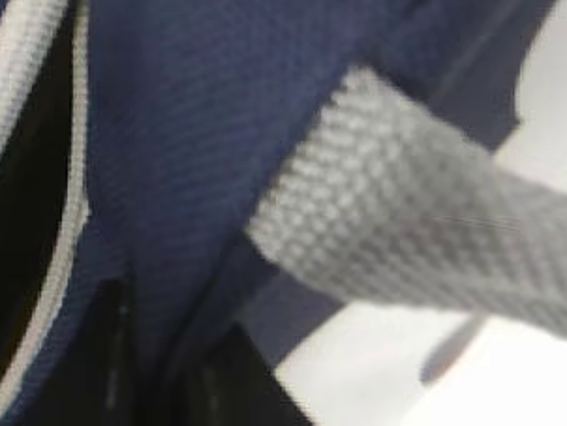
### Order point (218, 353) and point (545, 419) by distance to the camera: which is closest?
Point (218, 353).

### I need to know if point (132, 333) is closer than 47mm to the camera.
No.

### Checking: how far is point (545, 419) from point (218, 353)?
Roughly 259mm.

